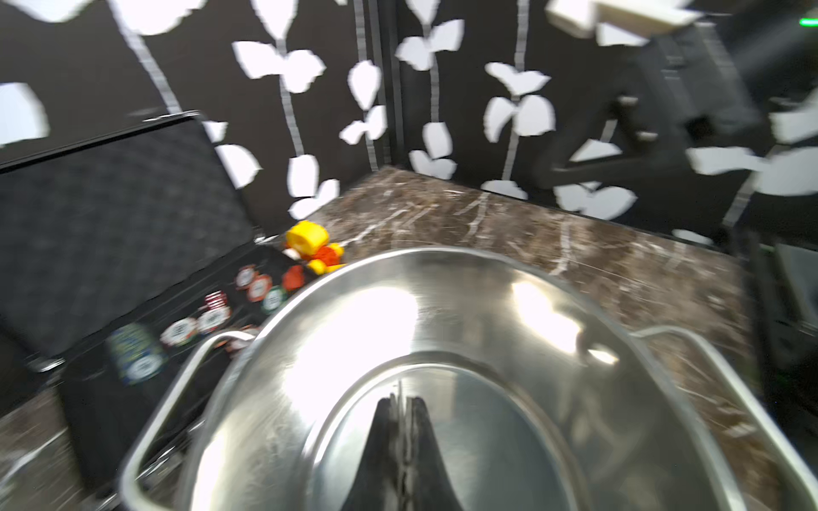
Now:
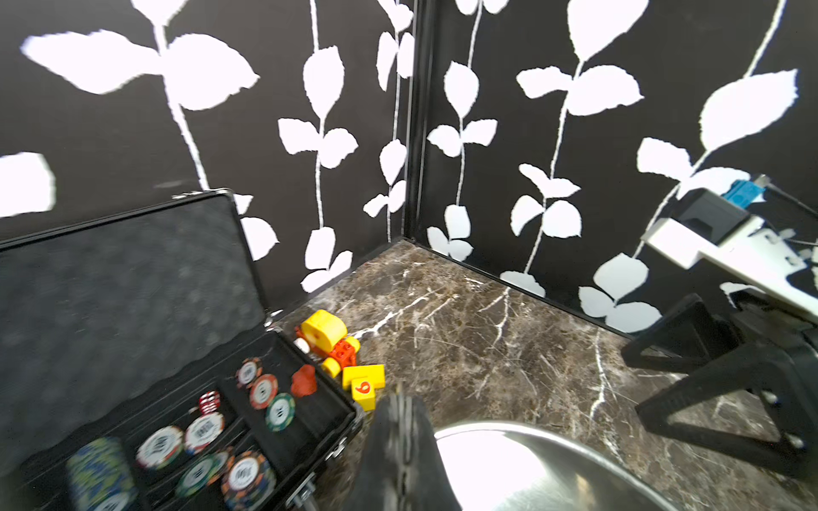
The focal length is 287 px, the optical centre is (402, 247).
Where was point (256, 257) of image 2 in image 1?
[240, 183]
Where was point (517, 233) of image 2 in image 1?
[492, 139]
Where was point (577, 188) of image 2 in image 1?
[547, 78]
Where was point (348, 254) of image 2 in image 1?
[334, 183]
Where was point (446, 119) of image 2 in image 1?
[411, 30]
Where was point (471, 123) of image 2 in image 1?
[435, 28]
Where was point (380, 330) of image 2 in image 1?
[362, 239]
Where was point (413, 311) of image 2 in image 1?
[393, 221]
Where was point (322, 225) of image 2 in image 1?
[301, 153]
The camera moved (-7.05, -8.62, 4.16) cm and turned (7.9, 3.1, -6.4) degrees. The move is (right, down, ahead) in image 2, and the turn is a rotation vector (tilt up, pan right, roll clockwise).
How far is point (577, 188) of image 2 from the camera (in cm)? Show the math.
In image 1: (547, 78)
Lens distortion: small, but non-square pixels can throw off triangulation
Depth by eye ~ 56.2 cm
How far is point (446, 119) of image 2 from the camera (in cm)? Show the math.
In image 1: (411, 30)
Lens distortion: small, but non-square pixels can throw off triangulation
Depth by eye ~ 67.2 cm
